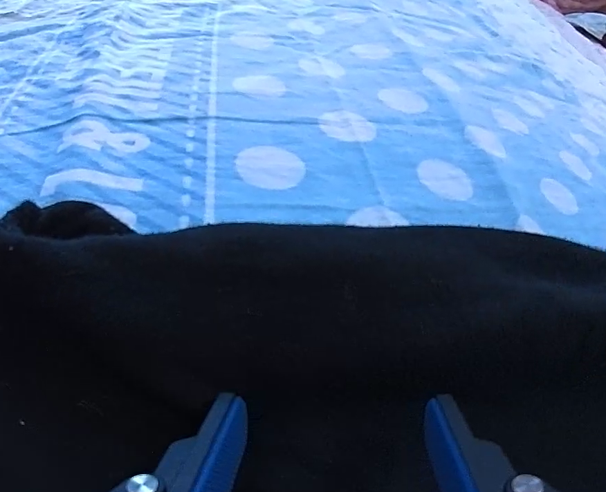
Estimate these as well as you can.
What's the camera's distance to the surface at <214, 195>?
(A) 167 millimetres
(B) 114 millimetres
A
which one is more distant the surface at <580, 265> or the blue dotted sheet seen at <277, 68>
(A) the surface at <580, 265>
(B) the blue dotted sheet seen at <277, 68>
B
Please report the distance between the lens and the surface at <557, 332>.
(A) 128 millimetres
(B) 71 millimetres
A
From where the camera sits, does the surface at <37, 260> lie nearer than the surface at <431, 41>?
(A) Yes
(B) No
A
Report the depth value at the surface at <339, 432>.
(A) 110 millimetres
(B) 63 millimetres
A
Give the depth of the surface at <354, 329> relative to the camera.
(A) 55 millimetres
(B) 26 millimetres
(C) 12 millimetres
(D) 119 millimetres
D
